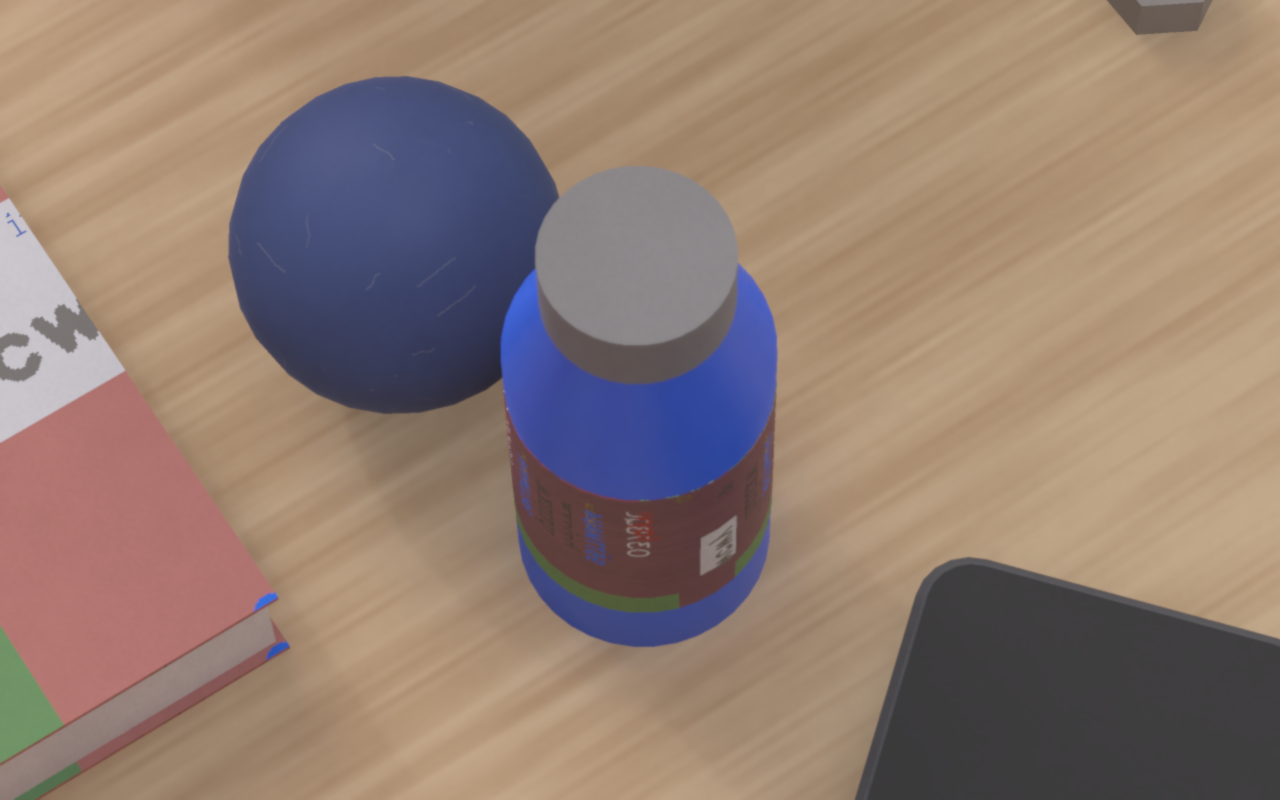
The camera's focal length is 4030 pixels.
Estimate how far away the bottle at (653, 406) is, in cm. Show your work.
Real span ≈ 4.2 cm
Opposite edges: (505, 406), (775, 406)
Span in pixels = 775 - 505 = 270 px
Distance = focal length · real span / span in pixels = 4030 · 4.2 / 270 = 62.7 cm
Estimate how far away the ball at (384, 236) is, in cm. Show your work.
Real span ≈ 5.5 cm
Opposite edges: (333, 400), (434, 81)
Span in pixels = √((434 - 333)² + (400 - 81)²) = 335 px
Distance = focal length · real span / span in pixels = 4030 · 5.5 / 335 = 66.2 cm
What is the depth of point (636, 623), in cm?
66.7
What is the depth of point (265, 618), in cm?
66.6
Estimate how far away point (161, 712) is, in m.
0.671
